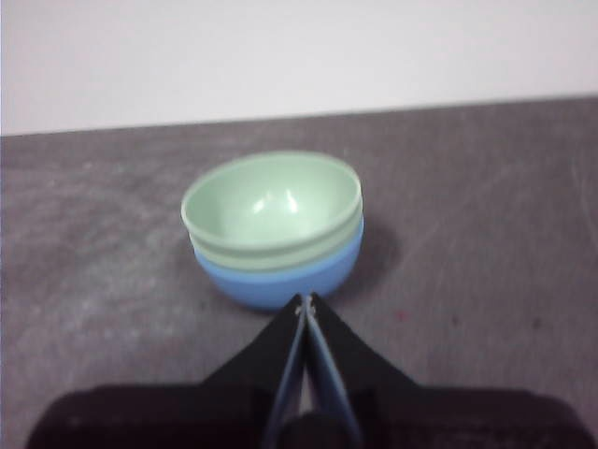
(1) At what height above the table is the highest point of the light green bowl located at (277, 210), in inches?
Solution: 3.3
